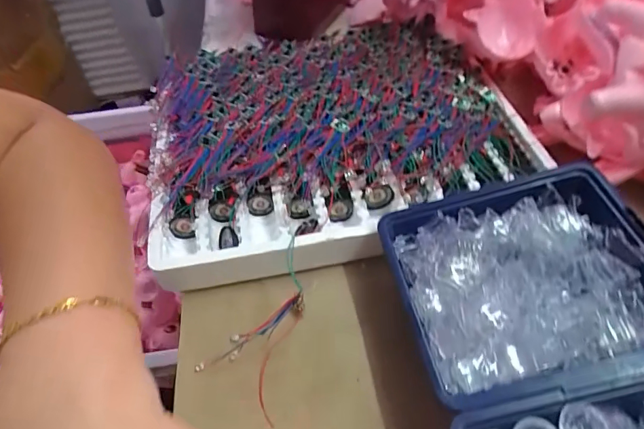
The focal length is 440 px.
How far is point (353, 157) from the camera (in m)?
0.393
